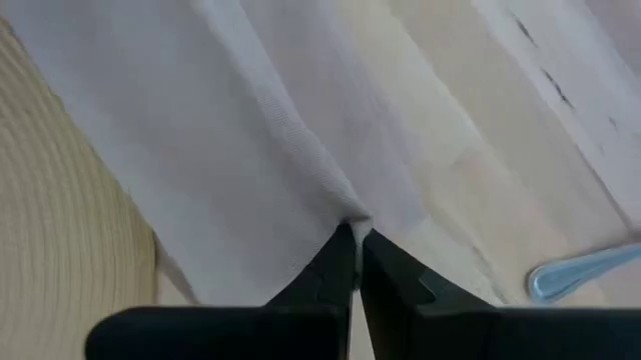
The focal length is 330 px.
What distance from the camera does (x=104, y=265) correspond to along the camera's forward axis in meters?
0.151

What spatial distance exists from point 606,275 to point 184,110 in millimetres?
252

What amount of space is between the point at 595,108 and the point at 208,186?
0.224 metres

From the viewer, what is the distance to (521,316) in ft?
0.112

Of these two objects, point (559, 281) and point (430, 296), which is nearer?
point (430, 296)

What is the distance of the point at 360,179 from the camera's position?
0.169 meters

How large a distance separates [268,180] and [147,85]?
0.240 ft

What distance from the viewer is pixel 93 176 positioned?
151 millimetres

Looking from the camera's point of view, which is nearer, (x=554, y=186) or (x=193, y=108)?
(x=193, y=108)

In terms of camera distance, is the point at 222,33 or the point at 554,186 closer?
the point at 222,33

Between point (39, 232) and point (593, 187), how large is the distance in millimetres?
293

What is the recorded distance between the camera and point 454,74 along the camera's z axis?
177 millimetres

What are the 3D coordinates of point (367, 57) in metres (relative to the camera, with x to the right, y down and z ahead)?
(0.024, -0.066, 0.171)

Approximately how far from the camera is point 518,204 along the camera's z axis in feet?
0.597

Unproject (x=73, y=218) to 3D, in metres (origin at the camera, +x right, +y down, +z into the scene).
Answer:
(-0.116, 0.017, 0.149)

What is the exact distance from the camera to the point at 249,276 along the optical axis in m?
0.161

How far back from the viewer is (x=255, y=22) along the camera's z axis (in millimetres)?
163
